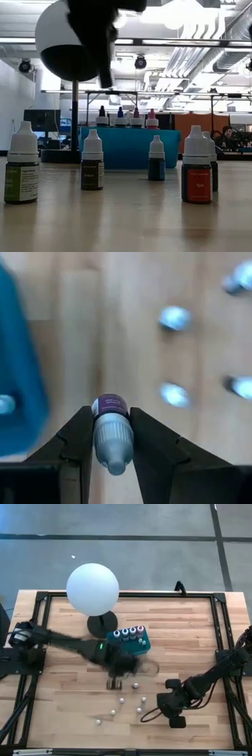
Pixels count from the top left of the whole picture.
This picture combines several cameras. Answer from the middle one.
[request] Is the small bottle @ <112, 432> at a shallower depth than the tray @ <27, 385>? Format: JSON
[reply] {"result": true}
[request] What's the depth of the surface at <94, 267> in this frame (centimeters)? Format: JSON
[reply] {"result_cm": 22.7}
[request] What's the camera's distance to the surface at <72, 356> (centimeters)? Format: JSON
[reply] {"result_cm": 23.5}
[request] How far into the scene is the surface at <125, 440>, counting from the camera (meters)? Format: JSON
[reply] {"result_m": 0.082}
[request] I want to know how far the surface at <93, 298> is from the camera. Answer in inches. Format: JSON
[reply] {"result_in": 9.0}
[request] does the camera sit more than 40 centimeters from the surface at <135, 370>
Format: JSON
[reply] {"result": false}
